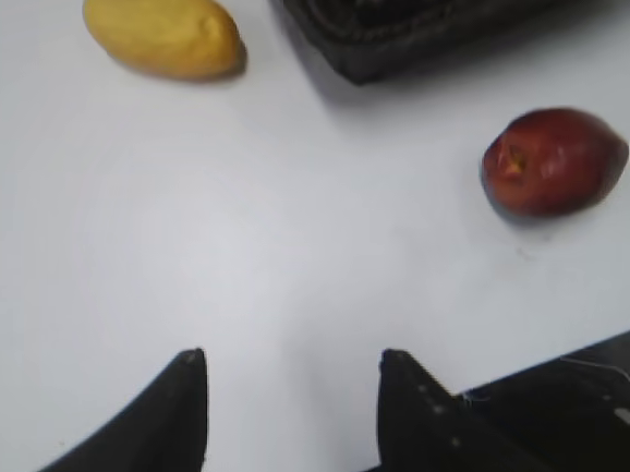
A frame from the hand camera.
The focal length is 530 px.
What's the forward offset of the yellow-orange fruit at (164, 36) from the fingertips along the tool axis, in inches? 12.3 in
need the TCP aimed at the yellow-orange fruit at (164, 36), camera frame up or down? up
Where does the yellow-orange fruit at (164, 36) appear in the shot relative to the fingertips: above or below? above
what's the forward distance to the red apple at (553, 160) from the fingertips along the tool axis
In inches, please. 9.1 in
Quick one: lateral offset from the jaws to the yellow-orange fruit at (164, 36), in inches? left by 3.5 in
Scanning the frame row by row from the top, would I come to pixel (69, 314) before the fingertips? yes
